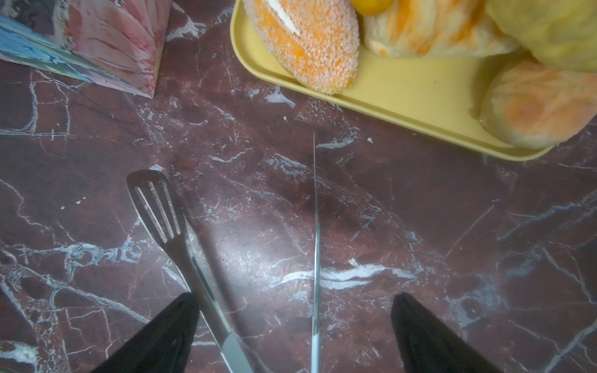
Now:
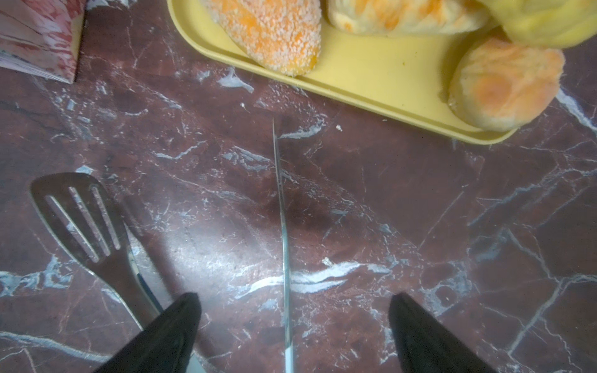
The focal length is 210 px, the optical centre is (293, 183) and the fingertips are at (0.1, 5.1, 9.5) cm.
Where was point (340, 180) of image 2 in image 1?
[369, 188]
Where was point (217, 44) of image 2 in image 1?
[268, 68]
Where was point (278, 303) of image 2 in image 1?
[306, 296]
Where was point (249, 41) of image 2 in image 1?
[297, 67]
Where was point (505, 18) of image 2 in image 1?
[533, 47]
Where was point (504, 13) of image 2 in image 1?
[532, 43]
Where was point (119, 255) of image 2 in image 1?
[179, 239]
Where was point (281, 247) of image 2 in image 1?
[312, 245]
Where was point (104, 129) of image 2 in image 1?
[173, 135]
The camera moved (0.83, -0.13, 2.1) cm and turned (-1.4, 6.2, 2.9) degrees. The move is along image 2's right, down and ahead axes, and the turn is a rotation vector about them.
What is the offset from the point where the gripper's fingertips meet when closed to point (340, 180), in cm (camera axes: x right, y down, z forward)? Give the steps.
Same point in image 1: (369, 188)
Lens distortion: small
With the camera's turn undone = (369, 188) rotated by (1.4, -6.2, -2.9) degrees = (344, 180)
Shift in x = 344 − 340 = 4 px, too small to triangulate
Estimated depth ≈ 16.8 cm
Right of the camera = (x − centre x) × depth / focal length = (340 − 293) × 16.8 / 210 = 3.8 cm
Down from the camera = (y − centre y) × depth / focal length = (180 − 183) × 16.8 / 210 = -0.2 cm
Offset = (right, down, depth) − fingertips = (3.8, -0.2, 16.8) − (0.1, 5.1, 9.5) = (3.7, -5.3, 7.3) cm
Between the fingers? no
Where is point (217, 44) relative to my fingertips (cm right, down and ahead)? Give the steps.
Same point in image 1: (268, 68)
Lens distortion: small
With the camera's turn undone = (268, 68) rotated by (1.4, -6.2, -2.9) degrees = (238, 61)
Shift in x = 238 − 217 = 21 px
Pixels from centre = 238 − 293 = -55 px
Depth = (focal length × move right − pixels from centre × move ahead) / shift = (210 × 0.83 − (-55) × 2.1) / 21 = (174.3 − (-115.5)) / 21 = 289.8 / 21 = 13.8 cm
Right of the camera ≈ -5.0 cm
Down from the camera ≈ -8.6 cm
Offset = (right, down, depth) − fingertips = (-5.0, -8.6, 13.8) − (0.1, 5.1, 9.5) = (-5.1, -13.7, 4.3) cm
Between the fingers? no
